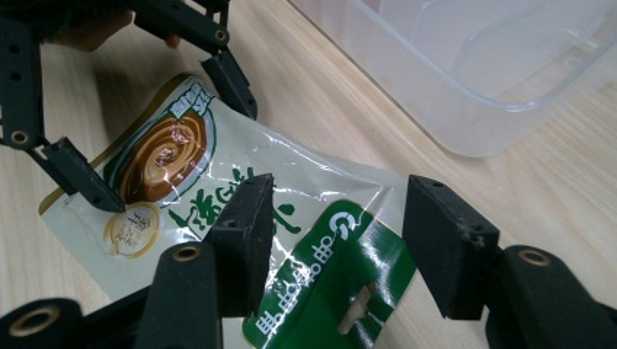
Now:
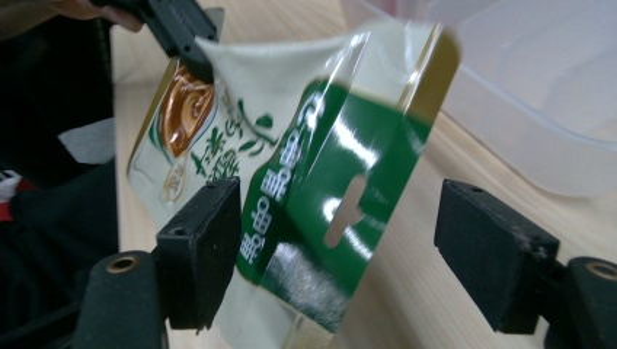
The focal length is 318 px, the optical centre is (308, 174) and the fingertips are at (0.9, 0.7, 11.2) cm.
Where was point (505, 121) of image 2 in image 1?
[421, 83]
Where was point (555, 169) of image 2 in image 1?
[460, 130]
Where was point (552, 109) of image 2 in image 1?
[461, 72]
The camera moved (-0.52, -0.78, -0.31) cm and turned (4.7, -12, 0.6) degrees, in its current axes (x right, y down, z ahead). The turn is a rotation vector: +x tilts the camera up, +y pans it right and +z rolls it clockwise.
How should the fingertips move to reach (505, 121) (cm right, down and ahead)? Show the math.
Same point in image 1: (421, 83)
Lens distortion: small
With the camera's turn undone = (421, 83) rotated by (-4.7, 12, -0.6) degrees = (499, 101)
Disparity in y = 101 - 121 = -20 px
Pixels from centre = 101 - 174 = -73 px
Depth = (focal length × move down - pixels from centre × move ahead) / disparity = (318 × (-0.78) - (-73) × (-0.31)) / (-20) = (-248.04 - 22.63) / (-20) = -270.67 / (-20) = 13.5 cm
Right of the camera = (x - centre x) × depth / focal length = (505 - 308) × 13.5 / 318 = 8.4 cm
Down from the camera = (y - centre y) × depth / focal length = (121 - 174) × 13.5 / 318 = -2.2 cm
From the fingertips = (right, down, depth) - fingertips = (8.4, -2.2, 13.5) - (0.9, 0.7, 11.2) = (7.5, -2.9, 2.3) cm
Would closing now pinch that exact spot? no
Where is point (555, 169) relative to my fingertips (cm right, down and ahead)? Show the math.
Same point in image 1: (460, 130)
Lens distortion: small
With the camera's turn undone = (460, 130) rotated by (-4.7, 12, -0.6) degrees = (550, 150)
Disparity in y = 150 - 169 = -19 px
Pixels from centre = 150 - 174 = -24 px
Depth = (focal length × move down - pixels from centre × move ahead) / disparity = (318 × (-0.78) - (-24) × (-0.31)) / (-19) = (-248.04 - 7.44) / (-19) = -255.48 / (-19) = 13.4 cm
Right of the camera = (x - centre x) × depth / focal length = (555 - 308) × 13.4 / 318 = 10.4 cm
Down from the camera = (y - centre y) × depth / focal length = (169 - 174) × 13.4 / 318 = -0.2 cm
From the fingertips = (right, down, depth) - fingertips = (10.4, -0.2, 13.4) - (0.9, 0.7, 11.2) = (9.5, -0.9, 2.2) cm
Would closing now pinch that exact spot? no
